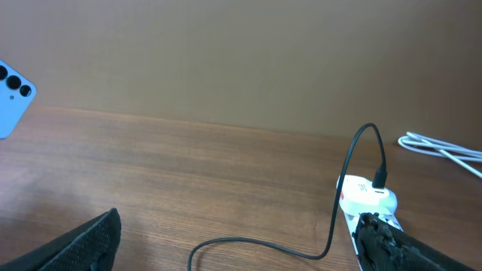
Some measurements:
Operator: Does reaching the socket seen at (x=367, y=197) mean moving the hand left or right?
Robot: right
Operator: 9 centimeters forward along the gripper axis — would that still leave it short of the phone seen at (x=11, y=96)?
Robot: Yes.
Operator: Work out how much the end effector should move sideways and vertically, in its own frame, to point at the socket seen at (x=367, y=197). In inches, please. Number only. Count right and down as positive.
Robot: 7, 5
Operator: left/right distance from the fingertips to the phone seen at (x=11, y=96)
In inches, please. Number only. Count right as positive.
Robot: -9
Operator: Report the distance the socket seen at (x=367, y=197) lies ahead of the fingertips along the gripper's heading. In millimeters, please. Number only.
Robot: 189
